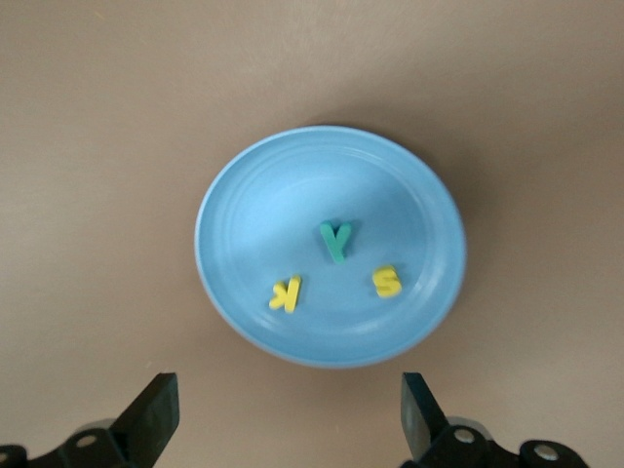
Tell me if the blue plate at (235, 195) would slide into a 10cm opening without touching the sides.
no
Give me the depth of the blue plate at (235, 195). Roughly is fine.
about 28cm
